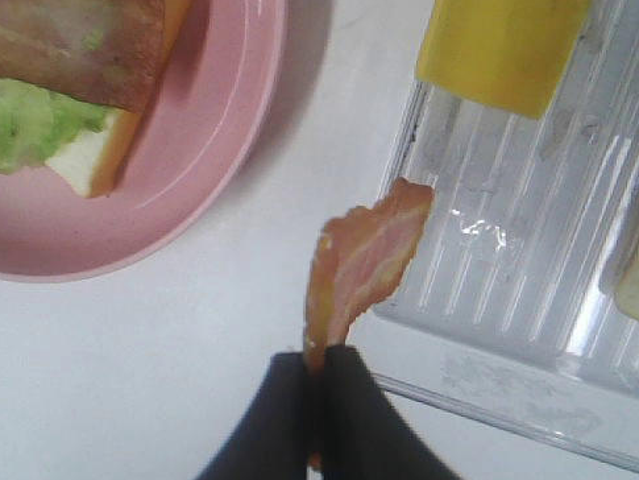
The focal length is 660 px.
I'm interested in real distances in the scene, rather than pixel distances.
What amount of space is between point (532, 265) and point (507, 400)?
0.06 m

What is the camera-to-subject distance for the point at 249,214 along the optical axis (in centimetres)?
27.0

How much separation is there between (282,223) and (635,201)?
0.439 ft

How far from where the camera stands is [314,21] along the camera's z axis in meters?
0.25

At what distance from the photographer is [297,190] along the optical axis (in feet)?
0.87

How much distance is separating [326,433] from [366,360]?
176 millimetres

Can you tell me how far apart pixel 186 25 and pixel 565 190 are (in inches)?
6.18

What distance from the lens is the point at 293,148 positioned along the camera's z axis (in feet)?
0.86

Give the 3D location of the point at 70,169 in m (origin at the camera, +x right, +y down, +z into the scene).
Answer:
(-0.096, -0.027, 0.251)

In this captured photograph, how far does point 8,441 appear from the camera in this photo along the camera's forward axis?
311 millimetres

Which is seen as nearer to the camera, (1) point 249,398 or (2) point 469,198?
(2) point 469,198

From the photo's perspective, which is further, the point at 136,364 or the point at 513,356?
the point at 136,364

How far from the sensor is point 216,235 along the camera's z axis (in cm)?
27.4

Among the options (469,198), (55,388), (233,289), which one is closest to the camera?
(469,198)

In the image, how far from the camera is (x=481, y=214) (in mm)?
256

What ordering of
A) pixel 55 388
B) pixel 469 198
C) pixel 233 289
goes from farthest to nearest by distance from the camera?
pixel 55 388 > pixel 233 289 > pixel 469 198

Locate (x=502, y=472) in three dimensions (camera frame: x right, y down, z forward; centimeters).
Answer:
(7.6, 9.7, 28.1)

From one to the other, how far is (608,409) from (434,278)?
0.283 feet

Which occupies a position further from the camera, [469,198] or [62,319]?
[62,319]

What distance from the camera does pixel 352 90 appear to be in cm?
25.3

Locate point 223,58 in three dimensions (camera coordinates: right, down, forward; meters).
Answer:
(-0.037, -0.069, 0.250)

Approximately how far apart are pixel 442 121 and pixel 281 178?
0.219 ft

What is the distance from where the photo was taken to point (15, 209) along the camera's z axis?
0.897ft
